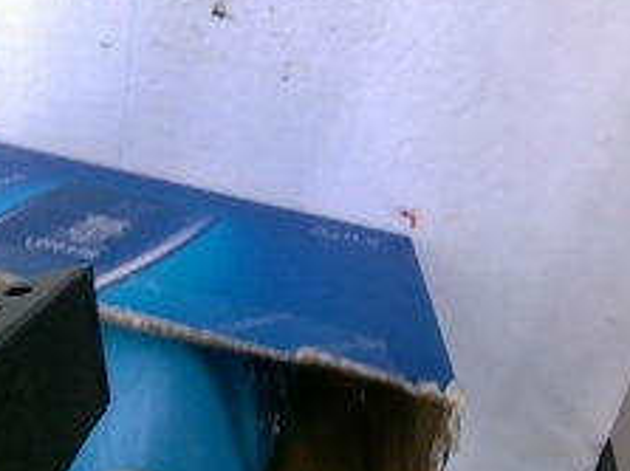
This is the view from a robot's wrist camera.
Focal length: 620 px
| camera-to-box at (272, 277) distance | 214 millimeters. |
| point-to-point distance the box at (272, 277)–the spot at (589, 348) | 207 millimeters. |
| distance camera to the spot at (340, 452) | 279 millimeters. |
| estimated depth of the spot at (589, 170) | 307 millimeters. |
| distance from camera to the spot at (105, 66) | 307 millimeters. |
